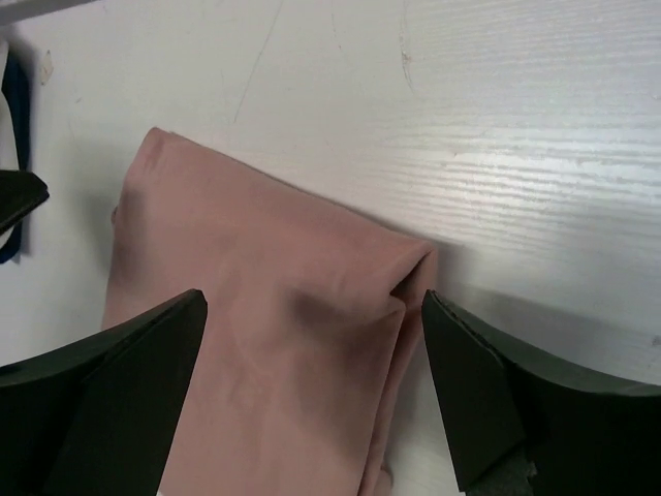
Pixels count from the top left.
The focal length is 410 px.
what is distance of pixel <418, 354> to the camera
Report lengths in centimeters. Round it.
Roughly 21 cm

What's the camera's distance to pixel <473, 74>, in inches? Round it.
Roughly 7 in

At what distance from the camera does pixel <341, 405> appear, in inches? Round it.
Roughly 8 in

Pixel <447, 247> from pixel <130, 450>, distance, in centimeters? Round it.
Roughly 15 cm

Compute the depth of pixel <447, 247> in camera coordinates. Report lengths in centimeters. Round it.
Roughly 20 cm

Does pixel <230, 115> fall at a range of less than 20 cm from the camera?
No

